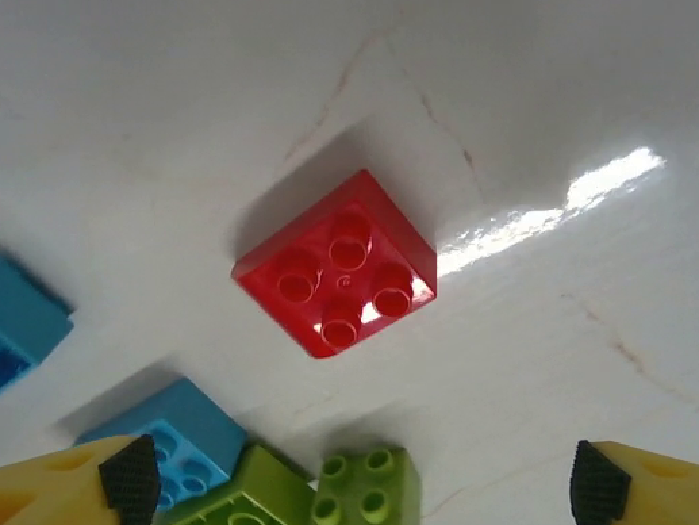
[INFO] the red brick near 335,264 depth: 120 millimeters
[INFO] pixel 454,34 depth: 114 millimeters
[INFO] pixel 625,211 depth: 128 millimeters
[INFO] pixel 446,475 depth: 184 millimeters
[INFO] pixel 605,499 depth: 82 millimeters
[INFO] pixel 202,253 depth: 150 millimeters
